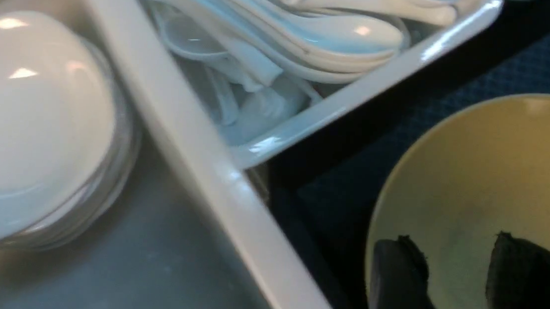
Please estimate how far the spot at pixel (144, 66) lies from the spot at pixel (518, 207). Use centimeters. About 28.8 cm.
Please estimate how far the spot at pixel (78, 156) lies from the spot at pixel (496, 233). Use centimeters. About 30.1 cm.
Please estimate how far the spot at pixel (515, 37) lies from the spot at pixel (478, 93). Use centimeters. About 6.6 cm.
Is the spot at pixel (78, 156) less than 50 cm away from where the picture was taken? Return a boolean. True
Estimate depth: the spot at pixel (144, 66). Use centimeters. I'd estimate 23.9 cm.
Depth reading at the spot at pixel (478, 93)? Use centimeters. Estimated at 37.8 cm.
